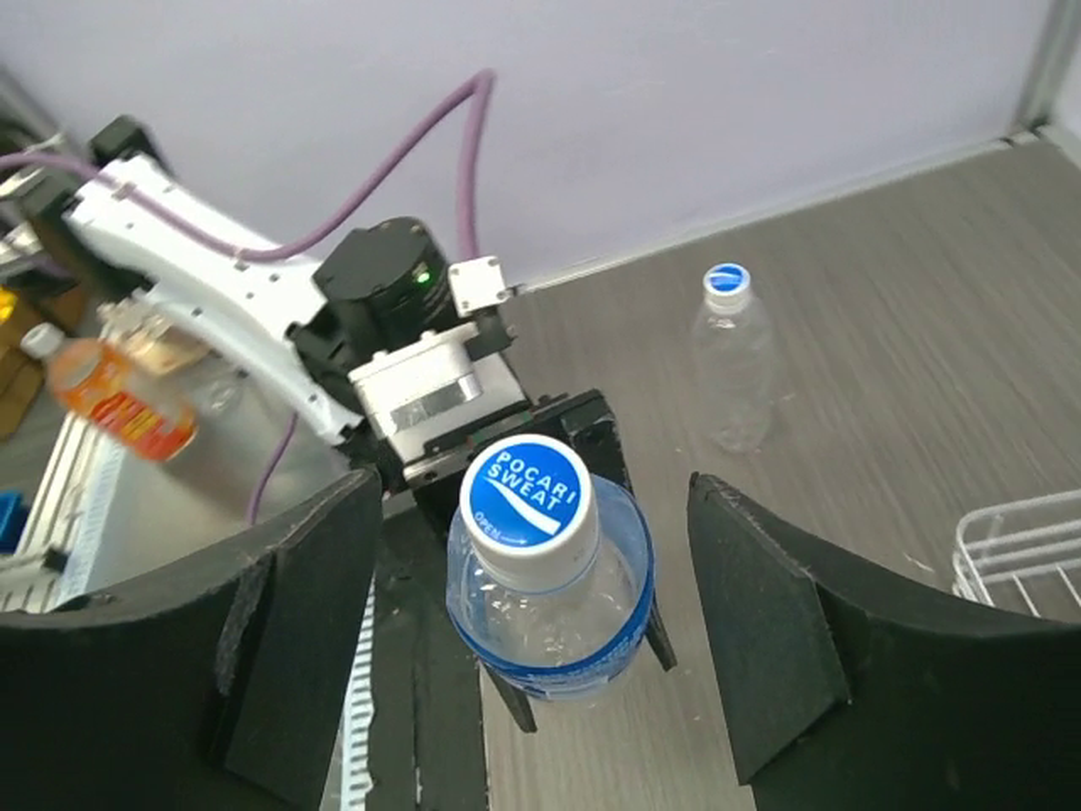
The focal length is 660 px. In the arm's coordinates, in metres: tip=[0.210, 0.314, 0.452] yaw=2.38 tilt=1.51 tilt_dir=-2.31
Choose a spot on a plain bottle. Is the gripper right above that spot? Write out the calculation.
Plain bottle: at (733, 347)
Spot straight below the gripper: (530, 484)
Gap right in the image ~ 0.080 m
Gap up in the image ~ 0.256 m
Image right, in the arm's axes = (cos(yaw), sin(yaw)) = (cos(2.38), sin(2.38)) = (-0.724, 0.690)
Image up, in the arm's axes = (-sin(yaw), cos(yaw)) = (-0.690, -0.724)
Move = gap right * image right + gap up * image up = 0.080 * (-0.724, 0.690) + 0.256 * (-0.690, -0.724) = (-0.235, -0.130) m
Goal = tip + move = (0.210, 0.314) + (-0.235, -0.130) = (-0.025, 0.184) m
Length of the move = sqrt((-0.235)**2 + (-0.130)**2) = 0.269 m
Lined up (within 0.02 m)? 0.269 >= 0.02, so no
